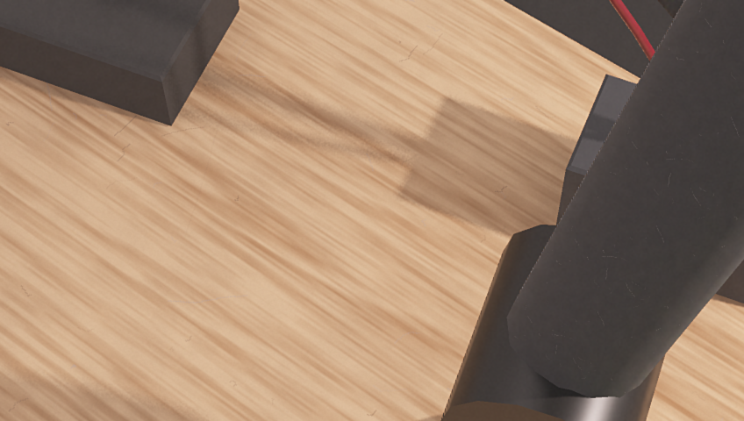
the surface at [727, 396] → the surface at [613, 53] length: 116 centimetres.
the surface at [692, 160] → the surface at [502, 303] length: 19 centimetres.
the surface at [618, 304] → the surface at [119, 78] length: 45 centimetres.
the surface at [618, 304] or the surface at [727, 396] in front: The surface at [618, 304].
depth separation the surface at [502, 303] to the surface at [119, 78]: 26 centimetres.
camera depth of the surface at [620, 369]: 58 centimetres.
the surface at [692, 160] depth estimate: 46 centimetres.
